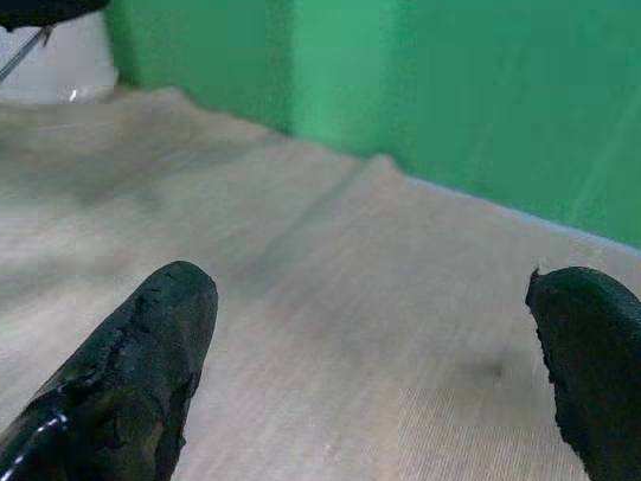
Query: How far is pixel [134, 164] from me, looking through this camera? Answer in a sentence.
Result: The distance between the camera and pixel [134, 164] comes out to 41.3 centimeters.
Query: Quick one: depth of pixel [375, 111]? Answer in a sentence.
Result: Pixel [375, 111] sits 41.3 centimeters from the camera.
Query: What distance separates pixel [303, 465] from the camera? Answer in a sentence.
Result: The picture puts pixel [303, 465] at a depth of 23.4 centimeters.
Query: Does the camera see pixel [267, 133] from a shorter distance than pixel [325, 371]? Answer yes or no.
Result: No.
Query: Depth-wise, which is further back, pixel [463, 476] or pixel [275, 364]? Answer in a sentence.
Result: Measured from the camera, the farther of pixel [463, 476] and pixel [275, 364] is pixel [275, 364].
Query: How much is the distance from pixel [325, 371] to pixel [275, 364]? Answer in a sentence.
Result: distance from pixel [325, 371] to pixel [275, 364] is roughly 2.9 centimeters
